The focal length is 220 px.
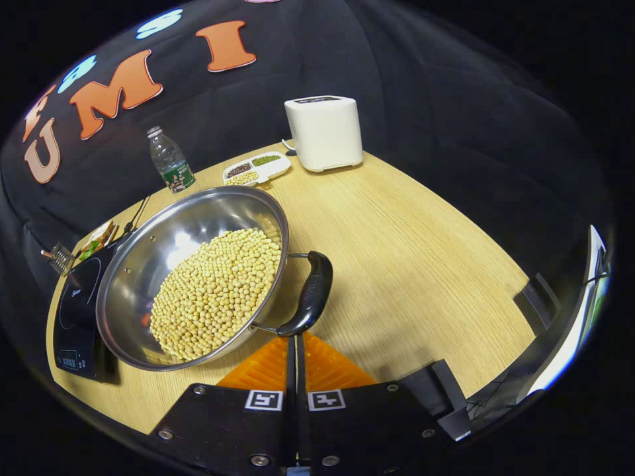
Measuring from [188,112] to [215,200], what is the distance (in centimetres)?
53.3

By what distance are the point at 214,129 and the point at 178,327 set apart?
2.218 ft

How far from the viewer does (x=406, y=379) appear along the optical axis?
12.1 cm

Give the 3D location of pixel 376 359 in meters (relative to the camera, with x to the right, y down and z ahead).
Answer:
(0.054, 0.115, 0.146)

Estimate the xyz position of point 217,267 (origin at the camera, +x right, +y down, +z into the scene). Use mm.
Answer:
(-120, 40, 233)

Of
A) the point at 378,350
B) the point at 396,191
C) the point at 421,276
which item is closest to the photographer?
the point at 378,350

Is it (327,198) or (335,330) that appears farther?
(327,198)

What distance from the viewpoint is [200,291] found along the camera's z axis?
20.9cm

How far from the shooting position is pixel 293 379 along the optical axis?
0.257 feet

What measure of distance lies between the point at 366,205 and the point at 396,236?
79 millimetres

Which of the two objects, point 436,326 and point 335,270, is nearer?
point 436,326

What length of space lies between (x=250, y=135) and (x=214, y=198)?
1.626 feet

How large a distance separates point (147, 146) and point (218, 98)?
309 millimetres

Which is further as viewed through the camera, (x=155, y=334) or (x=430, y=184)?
(x=430, y=184)

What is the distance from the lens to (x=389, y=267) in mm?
219

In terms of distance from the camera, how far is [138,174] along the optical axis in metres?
0.524

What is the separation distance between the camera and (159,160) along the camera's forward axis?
288 mm

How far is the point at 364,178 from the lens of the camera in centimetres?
36.3

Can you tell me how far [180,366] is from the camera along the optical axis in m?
0.094

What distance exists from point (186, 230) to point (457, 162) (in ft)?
2.605

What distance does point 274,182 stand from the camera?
0.407 metres

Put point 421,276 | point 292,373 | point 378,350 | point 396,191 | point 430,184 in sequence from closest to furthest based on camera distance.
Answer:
point 292,373 < point 378,350 < point 421,276 < point 396,191 < point 430,184

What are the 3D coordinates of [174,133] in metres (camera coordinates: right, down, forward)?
(-0.460, -0.406, 0.504)
